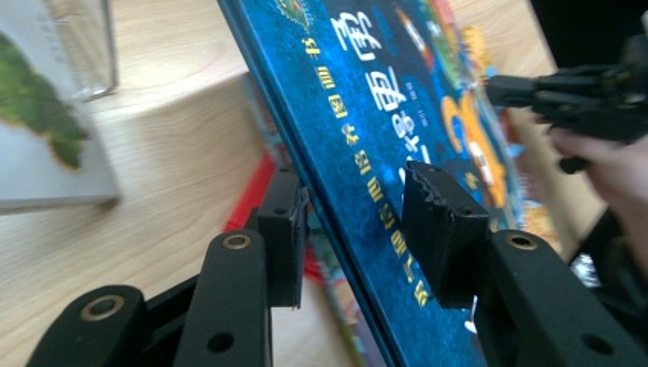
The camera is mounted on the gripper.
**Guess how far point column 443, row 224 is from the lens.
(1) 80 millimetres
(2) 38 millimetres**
(1) 80 millimetres

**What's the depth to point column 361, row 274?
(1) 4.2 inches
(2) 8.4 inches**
(1) 4.2 inches

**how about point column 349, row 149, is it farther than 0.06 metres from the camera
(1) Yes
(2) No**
(1) Yes

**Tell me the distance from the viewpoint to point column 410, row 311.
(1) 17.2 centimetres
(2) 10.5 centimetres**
(2) 10.5 centimetres

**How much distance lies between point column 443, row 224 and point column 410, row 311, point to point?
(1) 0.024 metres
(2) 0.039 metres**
(2) 0.039 metres

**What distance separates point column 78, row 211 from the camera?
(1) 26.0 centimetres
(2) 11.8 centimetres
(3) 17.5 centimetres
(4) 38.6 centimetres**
(3) 17.5 centimetres

